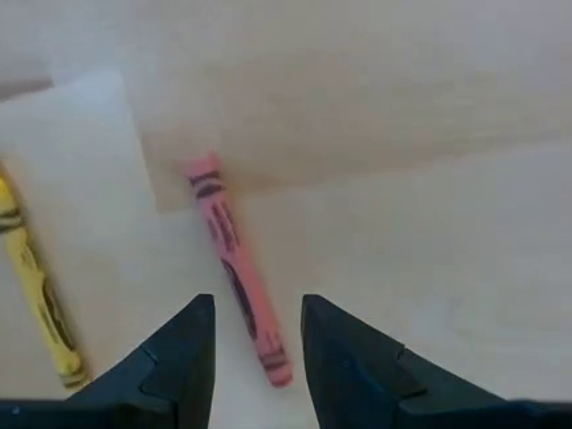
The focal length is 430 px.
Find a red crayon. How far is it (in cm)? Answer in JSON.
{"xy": [235, 265], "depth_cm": 13.8}
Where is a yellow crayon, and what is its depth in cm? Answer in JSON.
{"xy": [31, 270], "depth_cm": 15.3}
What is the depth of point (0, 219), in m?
0.148
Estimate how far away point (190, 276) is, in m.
0.147
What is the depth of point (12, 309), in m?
0.164
